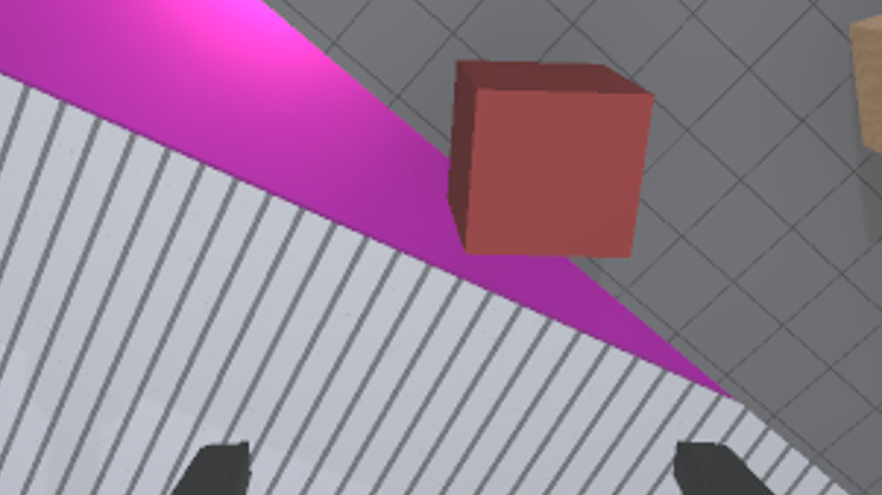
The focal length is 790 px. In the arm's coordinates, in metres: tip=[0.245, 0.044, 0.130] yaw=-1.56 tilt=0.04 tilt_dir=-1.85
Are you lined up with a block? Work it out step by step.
Block: pixel (546, 159)
Where the gripper would land: (414, 213)
Gap right in the picture ≈ 0.026 m
Gap up in the picture ≈ 0.027 m
Picture right, in the arm's axes = (cos(yaw), sin(yaw)) = (cos(-1.56), sin(-1.56)) = (0.011, -1.000)
Picture up, in the arm's axes = (-sin(yaw), cos(yaw)) = (1.000, 0.011)
Move = gap right × picture right + gap up × picture up = 0.026 × (0.011, -1.000) + 0.027 × (1.000, 0.011) = (0.027, -0.026) m
Goal = tip + move = (0.245, 0.044) + (0.027, -0.026) = (0.272, 0.018) m
Length of the move = √(0.027² + (-0.026)²) = 0.037 m
Lined up (within 0.02 m)? 0.037 ≥ 0.02, so no
